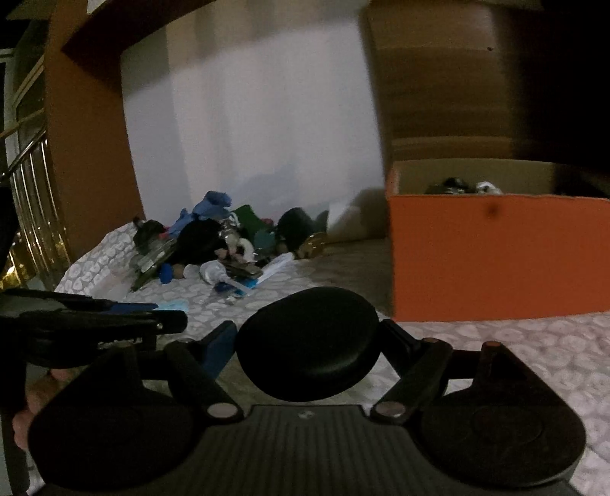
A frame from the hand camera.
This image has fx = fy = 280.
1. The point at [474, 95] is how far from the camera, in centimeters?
About 30.2 cm from the camera.
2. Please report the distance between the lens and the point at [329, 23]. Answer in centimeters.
31.5 cm from the camera.
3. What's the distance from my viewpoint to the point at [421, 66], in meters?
I'd estimate 0.305 m.
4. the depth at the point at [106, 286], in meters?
The point at [106, 286] sits about 0.384 m away.
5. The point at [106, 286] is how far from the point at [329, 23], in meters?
Best guess: 0.535 m.
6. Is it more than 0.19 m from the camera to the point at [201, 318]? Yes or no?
yes
